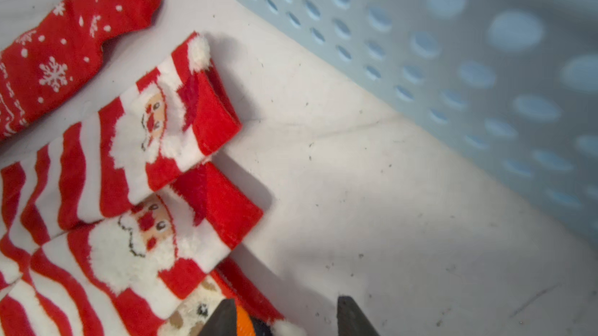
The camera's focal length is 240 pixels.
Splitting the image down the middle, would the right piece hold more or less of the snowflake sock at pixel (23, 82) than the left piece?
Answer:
less
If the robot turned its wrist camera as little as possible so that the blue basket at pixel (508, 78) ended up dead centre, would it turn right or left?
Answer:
right
